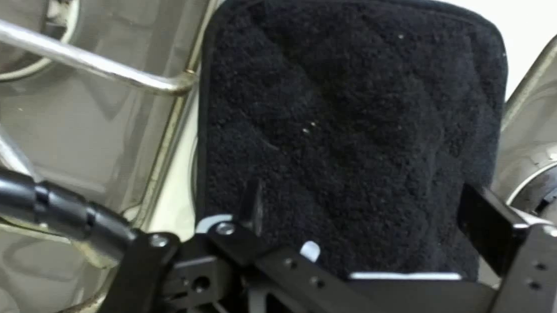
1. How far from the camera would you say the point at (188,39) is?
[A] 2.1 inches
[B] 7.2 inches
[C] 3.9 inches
B
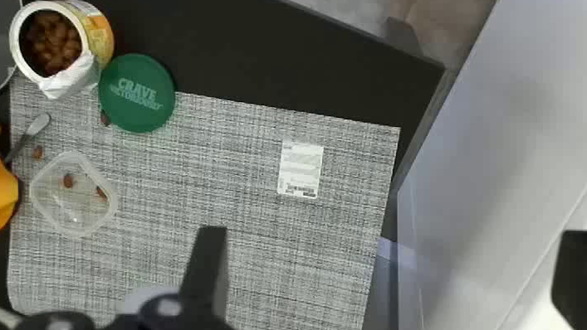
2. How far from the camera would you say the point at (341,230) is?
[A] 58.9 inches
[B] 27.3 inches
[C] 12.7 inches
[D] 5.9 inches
B
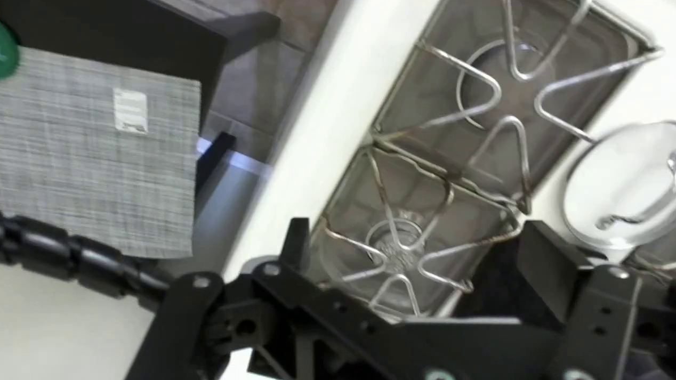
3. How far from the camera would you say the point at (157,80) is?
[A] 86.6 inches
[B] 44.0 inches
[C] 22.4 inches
C
